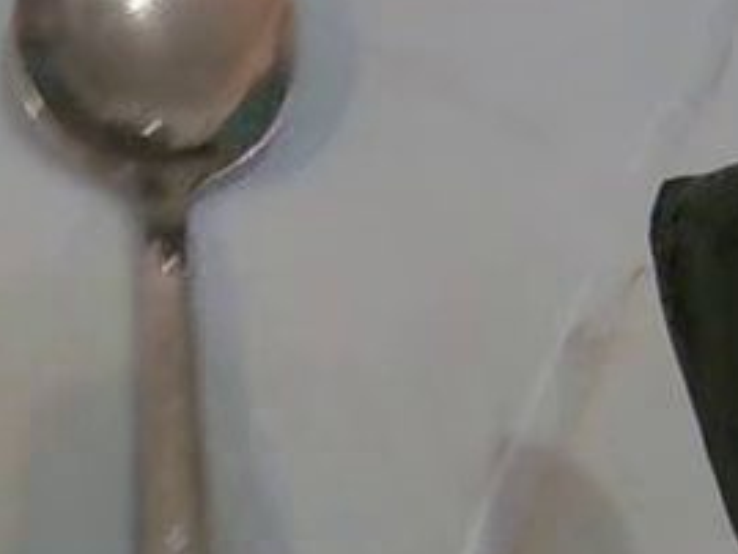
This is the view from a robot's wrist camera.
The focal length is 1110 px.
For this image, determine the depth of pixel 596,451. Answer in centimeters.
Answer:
approximately 13.7 centimeters
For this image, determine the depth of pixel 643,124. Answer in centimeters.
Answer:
approximately 18.1 centimeters
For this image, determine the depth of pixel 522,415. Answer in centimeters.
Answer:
approximately 13.7 centimeters
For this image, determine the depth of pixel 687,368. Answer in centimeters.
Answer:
approximately 10.4 centimeters
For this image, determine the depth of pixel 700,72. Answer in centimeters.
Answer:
approximately 19.5 centimeters
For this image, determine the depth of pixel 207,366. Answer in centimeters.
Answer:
approximately 12.8 centimeters
